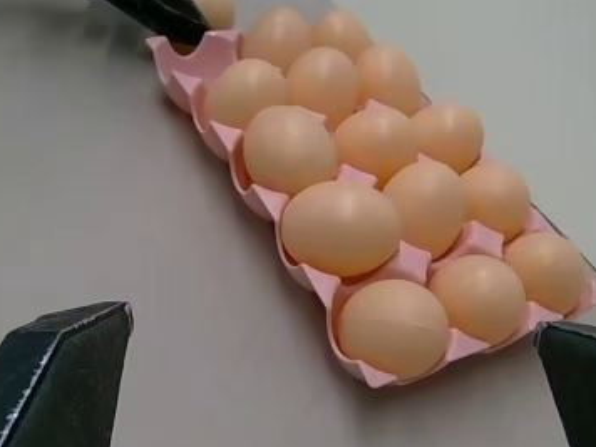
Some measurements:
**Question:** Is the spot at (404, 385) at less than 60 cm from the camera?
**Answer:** yes

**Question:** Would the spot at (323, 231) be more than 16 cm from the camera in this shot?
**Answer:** yes

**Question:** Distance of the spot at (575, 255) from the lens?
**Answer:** around 29.3 cm

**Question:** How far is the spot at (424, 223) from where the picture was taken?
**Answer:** around 28.9 cm

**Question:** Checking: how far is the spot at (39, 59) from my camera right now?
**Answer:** around 38.5 cm

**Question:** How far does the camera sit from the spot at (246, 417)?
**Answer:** around 23.8 cm

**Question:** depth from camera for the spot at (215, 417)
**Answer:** around 23.5 cm

